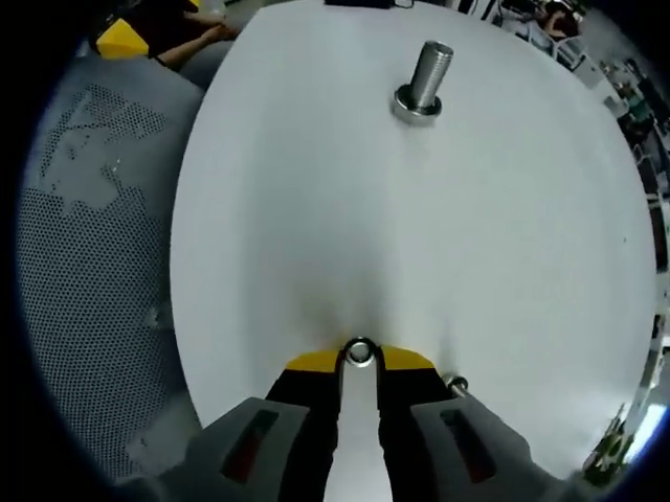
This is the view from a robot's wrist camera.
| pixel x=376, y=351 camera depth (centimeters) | 11.1 |
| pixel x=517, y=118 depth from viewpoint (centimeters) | 15.1 |
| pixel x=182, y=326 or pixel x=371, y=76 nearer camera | pixel x=182, y=326 |
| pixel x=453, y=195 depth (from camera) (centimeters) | 13.6 |
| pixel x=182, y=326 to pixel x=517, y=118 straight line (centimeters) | 35.7 |
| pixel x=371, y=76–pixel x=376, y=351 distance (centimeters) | 21.1 |
